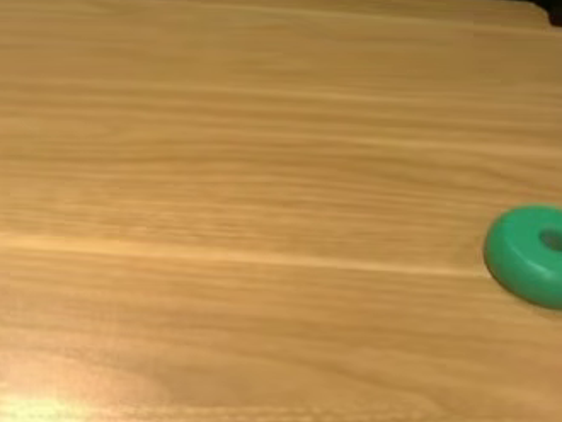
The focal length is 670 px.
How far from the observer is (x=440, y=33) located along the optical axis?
53.6 cm

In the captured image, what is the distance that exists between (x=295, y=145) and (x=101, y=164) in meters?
0.110

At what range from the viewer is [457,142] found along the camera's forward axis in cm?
41.0

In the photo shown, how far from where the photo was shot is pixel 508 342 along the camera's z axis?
287 millimetres

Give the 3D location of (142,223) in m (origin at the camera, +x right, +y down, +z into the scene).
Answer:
(-0.067, 0.006, 0.316)

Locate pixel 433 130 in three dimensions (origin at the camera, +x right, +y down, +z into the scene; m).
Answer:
(0.092, -0.049, 0.418)

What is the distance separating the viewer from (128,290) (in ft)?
0.925

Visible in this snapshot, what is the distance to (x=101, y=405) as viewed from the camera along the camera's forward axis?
23.5cm

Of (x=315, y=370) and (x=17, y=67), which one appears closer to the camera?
(x=315, y=370)

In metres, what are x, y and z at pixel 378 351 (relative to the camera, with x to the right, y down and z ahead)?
(0.040, 0.058, 0.273)

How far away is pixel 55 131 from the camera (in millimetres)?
367

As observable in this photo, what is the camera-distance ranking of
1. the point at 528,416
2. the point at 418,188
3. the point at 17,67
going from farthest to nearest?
the point at 17,67
the point at 418,188
the point at 528,416

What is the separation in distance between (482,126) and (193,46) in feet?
0.655

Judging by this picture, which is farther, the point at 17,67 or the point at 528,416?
the point at 17,67

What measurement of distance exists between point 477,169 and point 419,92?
86mm

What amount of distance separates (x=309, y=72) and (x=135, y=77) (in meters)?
0.116

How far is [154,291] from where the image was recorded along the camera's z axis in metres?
0.283

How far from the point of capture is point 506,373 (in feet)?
0.895

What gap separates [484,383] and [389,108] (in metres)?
0.213

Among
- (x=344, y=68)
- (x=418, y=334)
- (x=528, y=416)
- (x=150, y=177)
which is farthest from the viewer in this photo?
(x=344, y=68)

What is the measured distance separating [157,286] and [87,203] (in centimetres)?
6.7

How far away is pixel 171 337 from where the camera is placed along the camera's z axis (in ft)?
0.868

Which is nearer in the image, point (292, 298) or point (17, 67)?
point (292, 298)
